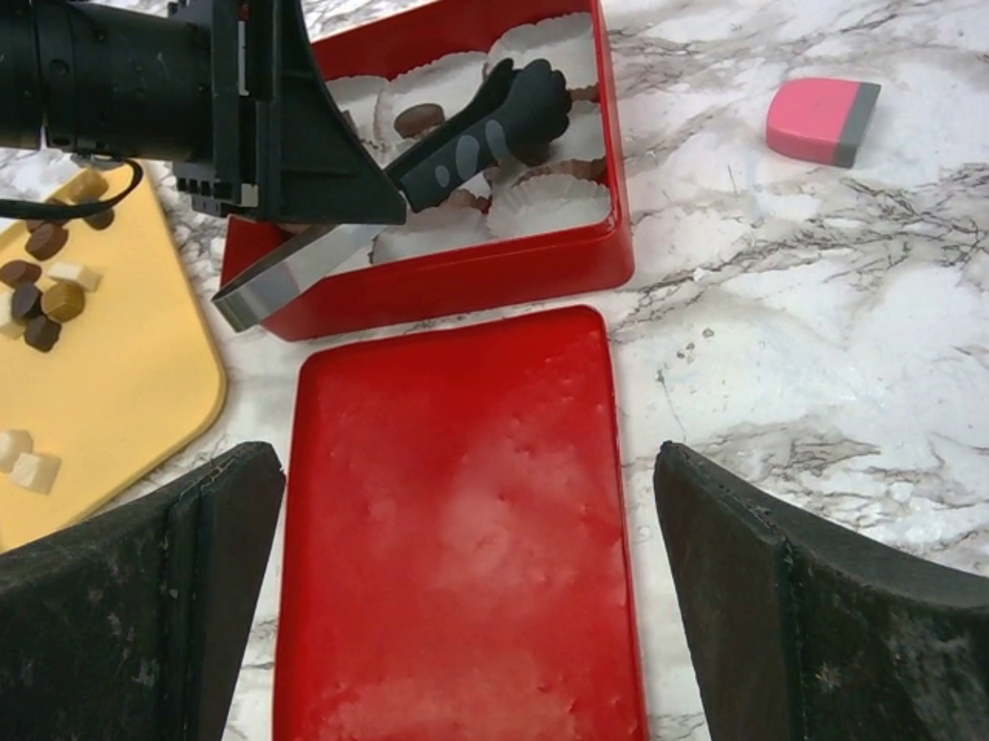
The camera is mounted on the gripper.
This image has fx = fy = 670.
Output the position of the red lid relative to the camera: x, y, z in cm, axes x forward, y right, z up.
(37.5, -1.4, -8.4)
